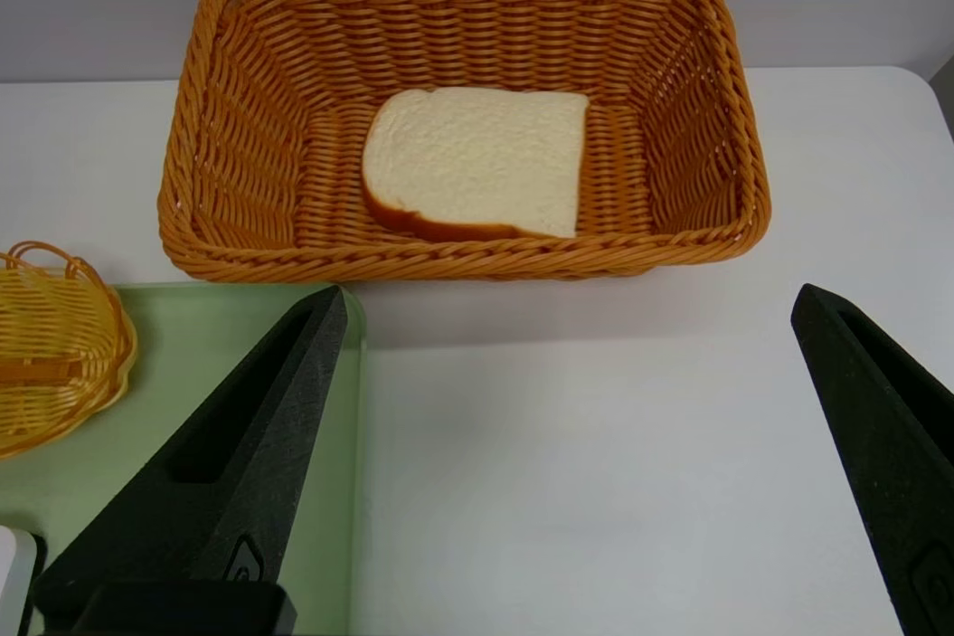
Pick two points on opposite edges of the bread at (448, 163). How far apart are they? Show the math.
True size ~ 12.9 cm
Edges: (363, 159), (579, 170)
Apparent size = sqrt((579 - 363)**2 + (170 - 159)**2) = 216 px
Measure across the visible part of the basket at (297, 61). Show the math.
True size ~ 29.4 cm
Edges: (169, 141), (758, 141)
Apparent size = 758 - 169 = 589 px
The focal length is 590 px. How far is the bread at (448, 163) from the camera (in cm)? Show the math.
Distance from the camera = focal length * true size / apparent size = 590 * 12.9 / 216 = 35.2 cm
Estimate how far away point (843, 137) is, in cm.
41.4
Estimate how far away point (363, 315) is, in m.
0.35
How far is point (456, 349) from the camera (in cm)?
34.7
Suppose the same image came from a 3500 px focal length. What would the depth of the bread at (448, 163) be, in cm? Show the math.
Distance from the camera = focal length * true size / apparent size = 3500 * 12.9 / 216 = 209.0 cm
